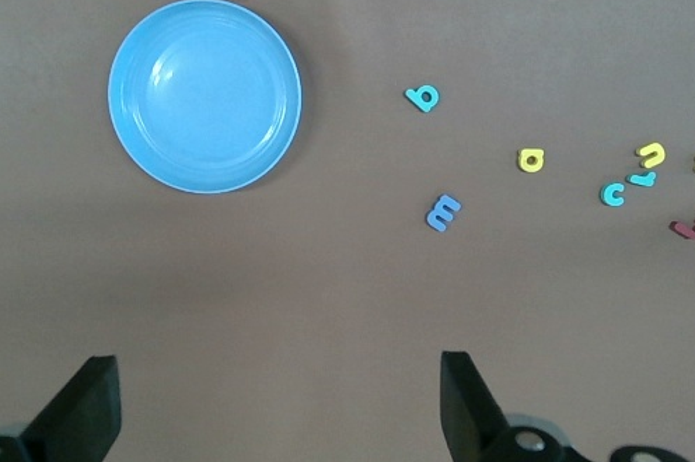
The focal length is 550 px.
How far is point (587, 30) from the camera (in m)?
0.562
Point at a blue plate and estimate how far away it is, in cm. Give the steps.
Position in the image: (205, 79)
Opposite edges: (108, 95), (300, 95)
Size in the image = 300 - 108 = 192 px
True size ≈ 19.6 cm
Distance from the camera = focal length · true size / size in the image = 550 · 19.6 / 192 = 56.1 cm
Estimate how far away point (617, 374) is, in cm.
61.2
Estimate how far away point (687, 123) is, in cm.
57.4
